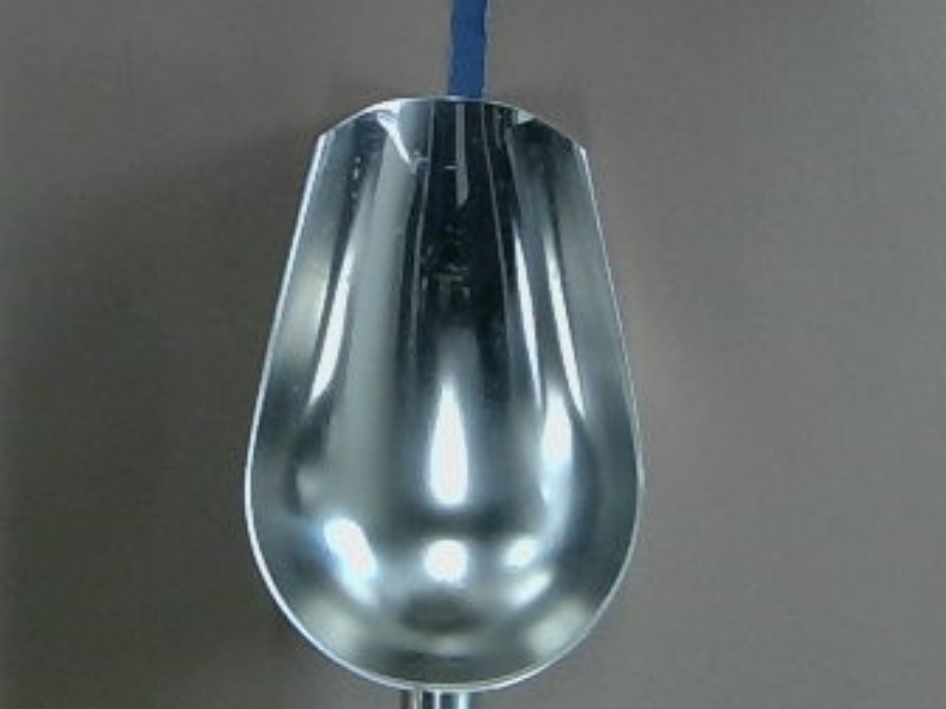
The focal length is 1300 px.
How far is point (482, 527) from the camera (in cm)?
32.9
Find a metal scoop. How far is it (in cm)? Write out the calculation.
Position in the image: (443, 465)
Edge pixels: (251, 439), (636, 509)
Size in the image = √((636 - 251)² + (509 - 439)²) = 391 px
Real size ≈ 9.9 cm
Distance = focal length · real size / size in the image = 1300 · 9.9 / 391 = 32.9 cm
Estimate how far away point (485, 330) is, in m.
0.34
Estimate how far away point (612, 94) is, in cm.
35.6
